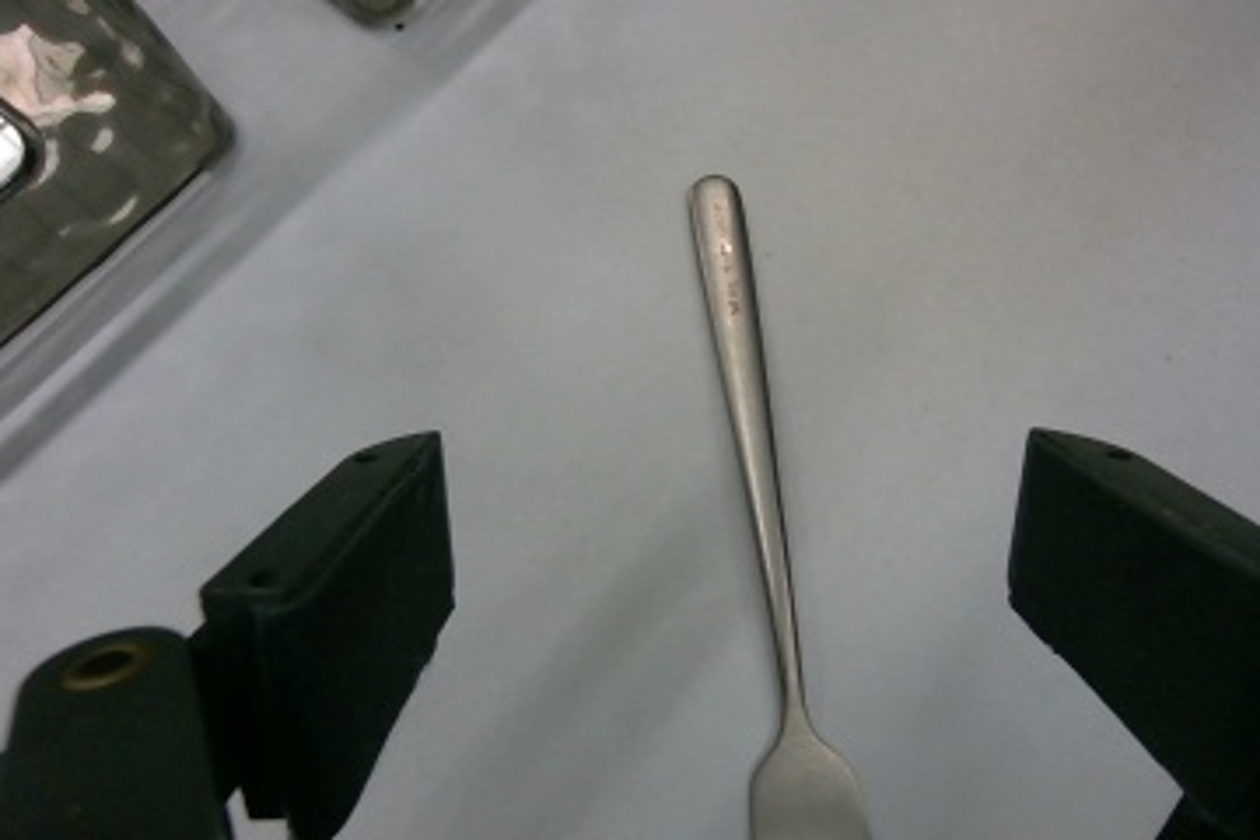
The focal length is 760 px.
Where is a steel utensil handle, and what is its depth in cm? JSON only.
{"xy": [719, 236], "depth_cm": 18.7}
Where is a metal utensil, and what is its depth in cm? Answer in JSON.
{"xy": [803, 792], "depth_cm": 15.8}
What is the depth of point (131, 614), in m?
0.16
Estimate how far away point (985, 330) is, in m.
0.18
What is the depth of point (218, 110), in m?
0.18
